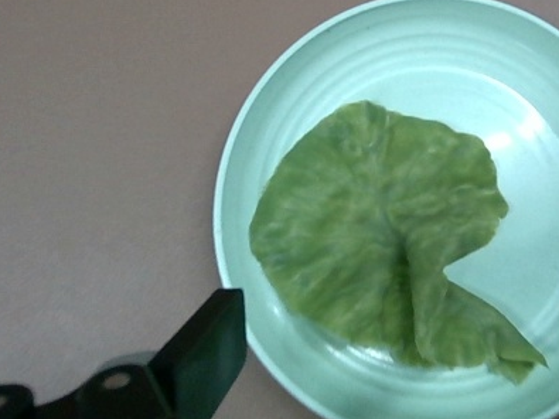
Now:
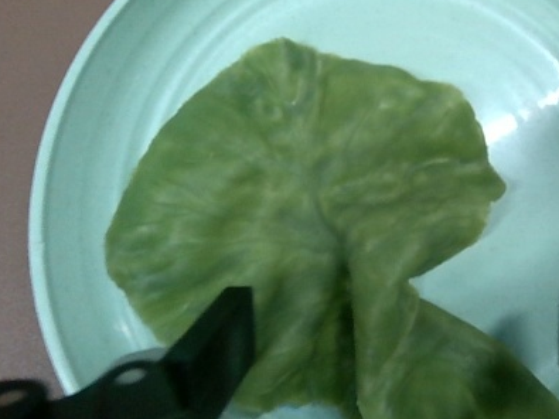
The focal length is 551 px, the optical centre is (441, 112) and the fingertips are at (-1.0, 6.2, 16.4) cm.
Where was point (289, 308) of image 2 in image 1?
[365, 281]
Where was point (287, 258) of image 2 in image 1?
[365, 249]
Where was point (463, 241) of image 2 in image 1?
[481, 243]
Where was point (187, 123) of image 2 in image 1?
[301, 156]
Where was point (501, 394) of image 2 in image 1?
[500, 340]
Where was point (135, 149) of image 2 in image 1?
[266, 170]
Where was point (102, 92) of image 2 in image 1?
[250, 134]
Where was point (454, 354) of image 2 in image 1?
[471, 315]
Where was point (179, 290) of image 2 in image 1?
[293, 266]
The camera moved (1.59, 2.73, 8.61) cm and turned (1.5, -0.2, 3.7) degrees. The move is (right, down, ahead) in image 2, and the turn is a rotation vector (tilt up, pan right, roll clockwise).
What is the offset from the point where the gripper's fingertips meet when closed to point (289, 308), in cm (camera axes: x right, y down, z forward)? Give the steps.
In image 1: (365, 281)
Lens distortion: small
Without the rotation = (365, 281) rotated by (-1.5, 0.2, -3.7) degrees = (378, 301)
Disparity in x = 378 - 289 = 89 px
Pixels from centre = 378 - 441 = -63 px
Depth = (focal length * move right - pixels from centre * move ahead) / disparity = (551 * 1.59 - (-63) * 8.61) / 89 = (876.09 - (-542.43)) / 89 = 1418.52 / 89 = 15.9 cm
Right of the camera = (x - centre x) * depth / focal length = (289 - 441) * 15.9 / 551 = -4.4 cm
Down from the camera = (y - centre y) * depth / focal length = (308 - 112) * 15.9 / 551 = 5.7 cm
From the fingertips = (right, down, depth) - fingertips = (-4.4, 5.7, 15.9) - (-1.0, 6.2, 16.4) = (-3.4, -0.5, -0.5) cm
Between the fingers? maybe
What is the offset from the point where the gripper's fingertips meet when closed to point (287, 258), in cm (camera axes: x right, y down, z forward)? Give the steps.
In image 1: (365, 249)
Lens distortion: small
Without the rotation = (365, 249) rotated by (-1.5, 0.2, -3.7) degrees = (376, 269)
Disparity in x = 376 - 287 = 89 px
Pixels from centre = 376 - 441 = -65 px
Depth = (focal length * move right - pixels from centre * move ahead) / disparity = (551 * 1.59 - (-65) * 8.61) / 89 = (876.09 - (-559.65)) / 89 = 1435.74 / 89 = 16.1 cm
Right of the camera = (x - centre x) * depth / focal length = (287 - 441) * 16.1 / 551 = -4.5 cm
Down from the camera = (y - centre y) * depth / focal length = (258 - 112) * 16.1 / 551 = 4.3 cm
From the fingertips = (right, down, depth) - fingertips = (-4.5, 4.3, 16.1) - (-1.0, 6.2, 16.4) = (-3.5, -1.9, -0.3) cm
Between the fingers? no
